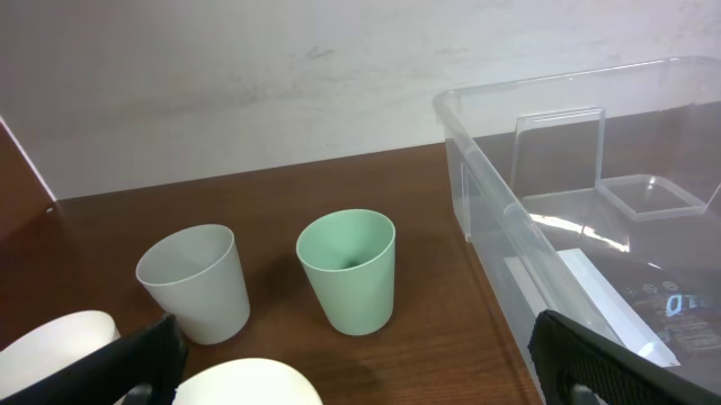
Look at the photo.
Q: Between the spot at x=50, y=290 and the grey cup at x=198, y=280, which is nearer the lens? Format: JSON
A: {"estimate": "grey cup at x=198, y=280"}
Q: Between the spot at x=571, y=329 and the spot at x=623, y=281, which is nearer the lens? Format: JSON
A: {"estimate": "spot at x=571, y=329"}
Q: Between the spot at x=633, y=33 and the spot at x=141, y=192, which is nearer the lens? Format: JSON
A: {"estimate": "spot at x=633, y=33"}
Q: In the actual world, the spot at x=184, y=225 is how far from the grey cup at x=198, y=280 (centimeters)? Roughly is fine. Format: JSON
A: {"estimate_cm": 28}
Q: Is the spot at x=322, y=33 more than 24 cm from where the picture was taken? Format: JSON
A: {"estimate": true}
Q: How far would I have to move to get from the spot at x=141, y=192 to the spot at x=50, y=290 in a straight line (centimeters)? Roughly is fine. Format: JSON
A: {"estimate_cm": 24}
